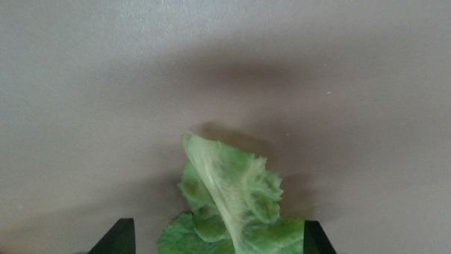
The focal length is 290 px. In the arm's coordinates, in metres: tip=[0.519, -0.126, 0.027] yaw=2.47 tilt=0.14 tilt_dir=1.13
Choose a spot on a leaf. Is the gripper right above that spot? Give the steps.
Leaf: pixel (231, 249)
Going straight down, the gripper lands at: (222, 221)
Error right in the picture ~ 0.005 m
Error up in the picture ~ -0.029 m
Picture right, in the arm's axes = (cos(yaw), sin(yaw)) = (cos(2.47), sin(2.47)) = (-0.783, 0.622)
Picture up, in the arm's axes = (-sin(yaw), cos(yaw)) = (-0.622, -0.783)
Move = error right * picture right + error up * picture up = 0.005 * (-0.783, 0.622) + (-0.029) * (-0.622, -0.783) = (0.014, 0.026) m
Goal = tip + move = (0.519, -0.126) + (0.014, 0.026) = (0.533, -0.100) m
Distance to move = sqrt(0.014**2 + 0.026**2) = 0.030 m
Lined up (within 0.02 m)? 0.030 >= 0.02, so no
